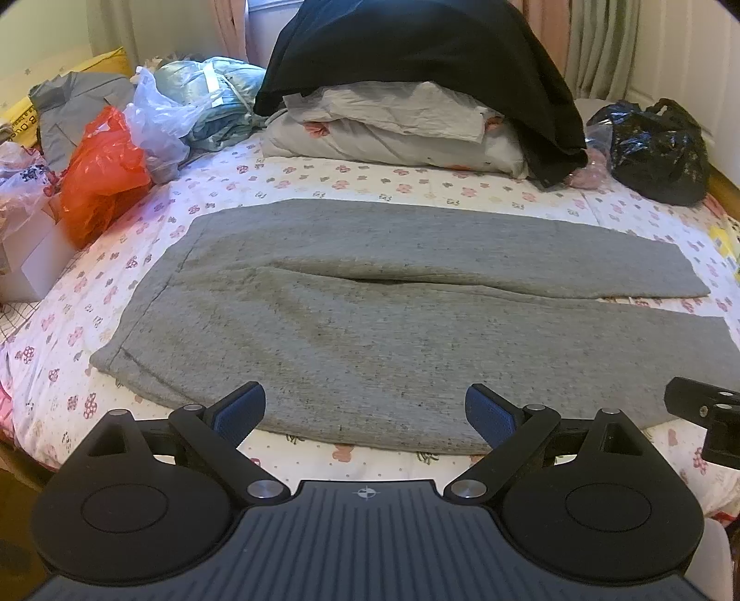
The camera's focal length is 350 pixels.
Relative to point 525,333, point 632,178 is further back by 0.234m.
In the real scene, point 428,21 and point 638,401 are separated by 0.673m, point to point.
Of the two, point 229,256 and point 638,401, the farther is point 229,256.
Point 428,21 appears at a camera distance of 0.461m.
Measured from the camera, the farther of point 610,118 and point 330,540 is point 610,118.
